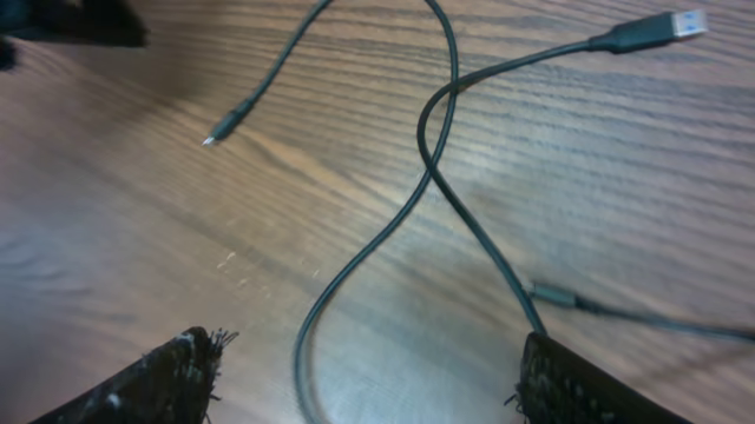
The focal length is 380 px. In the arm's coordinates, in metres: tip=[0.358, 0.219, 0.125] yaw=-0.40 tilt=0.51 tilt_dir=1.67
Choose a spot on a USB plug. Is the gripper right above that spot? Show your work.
USB plug: pixel (649, 33)
Where the gripper would land: (434, 274)
Error right in the image ≈ 0.107 m
Error up in the image ≈ 0.124 m
Image right, in the arm's axes = (cos(yaw), sin(yaw)) = (cos(-0.40), sin(-0.40)) = (0.921, -0.389)
Image up, in the arm's axes = (-sin(yaw), cos(yaw)) = (0.389, 0.921)
Move = error right × image right + error up × image up = 0.107 × (0.921, -0.389) + 0.124 × (0.389, 0.921) = (0.147, 0.073) m
Goal = tip + move = (0.358, 0.219) + (0.147, 0.073) = (0.505, 0.292) m
Length of the move = √(0.147² + 0.073²) = 0.164 m
Lined up (within 0.02 m)? 0.164 ≥ 0.02, so no
